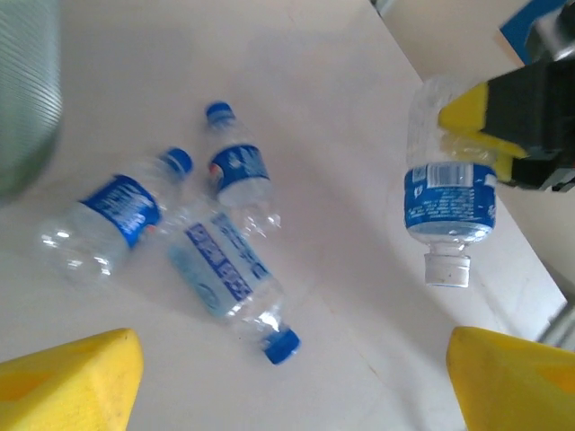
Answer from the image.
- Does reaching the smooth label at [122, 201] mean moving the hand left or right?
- Left
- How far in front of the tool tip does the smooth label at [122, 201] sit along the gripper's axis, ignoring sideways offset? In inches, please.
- About 7.2 in
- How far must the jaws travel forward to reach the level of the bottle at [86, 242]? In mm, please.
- About 152 mm
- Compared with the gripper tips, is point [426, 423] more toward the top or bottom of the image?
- Bottom
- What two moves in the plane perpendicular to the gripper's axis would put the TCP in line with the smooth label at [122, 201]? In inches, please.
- Left: 5.2 in / down: 1.5 in
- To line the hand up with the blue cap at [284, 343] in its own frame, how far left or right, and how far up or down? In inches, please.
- Left: 0.2 in / down: 6.4 in
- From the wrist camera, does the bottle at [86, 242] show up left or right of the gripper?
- Left
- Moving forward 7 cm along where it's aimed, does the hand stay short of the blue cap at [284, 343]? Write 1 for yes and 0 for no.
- 1
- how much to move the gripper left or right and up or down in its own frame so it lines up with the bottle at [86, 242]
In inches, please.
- Left: 5.9 in / down: 2.3 in
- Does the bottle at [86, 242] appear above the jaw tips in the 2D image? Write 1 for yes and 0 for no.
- 1
